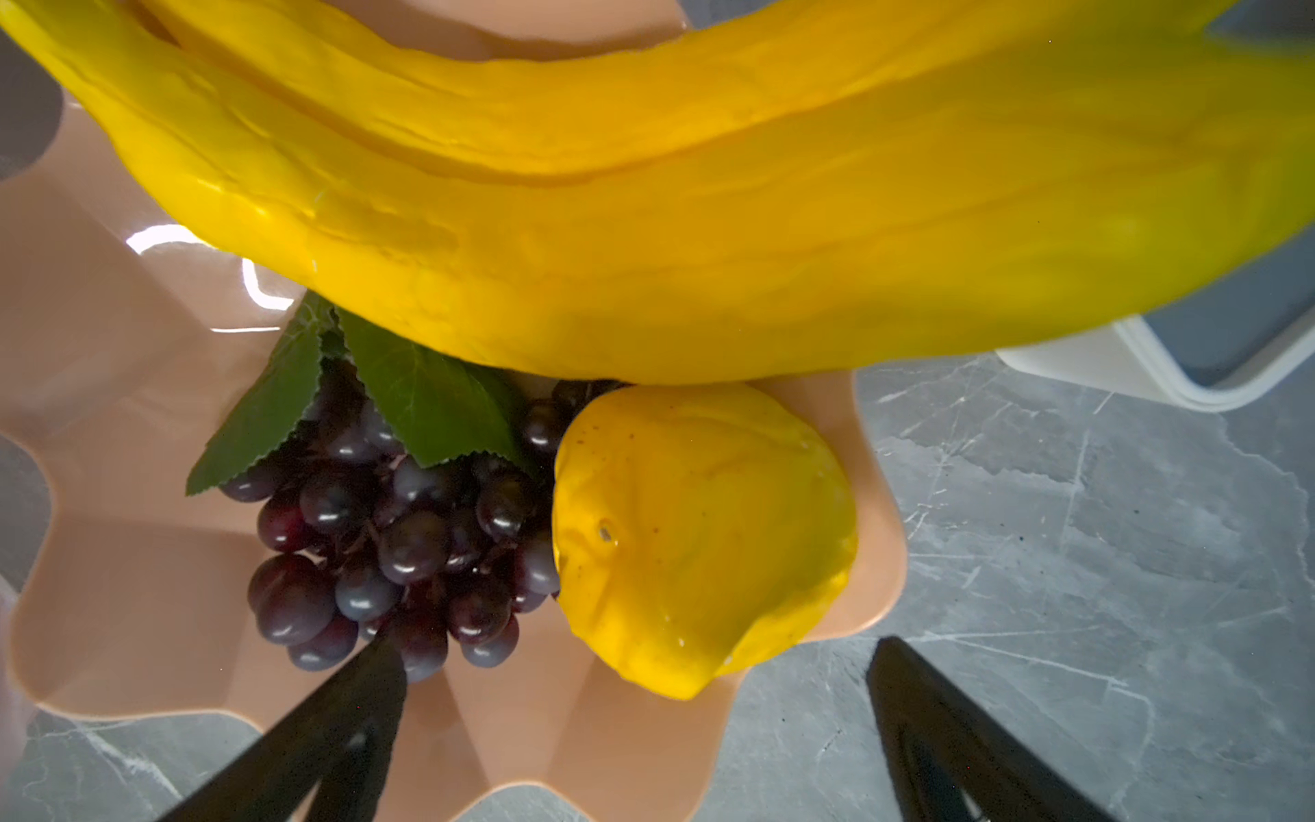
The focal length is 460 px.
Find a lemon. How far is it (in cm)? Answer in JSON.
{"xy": [705, 532], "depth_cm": 9.4}
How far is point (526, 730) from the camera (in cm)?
16.1
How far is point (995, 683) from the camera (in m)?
0.215
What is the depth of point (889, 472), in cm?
19.2
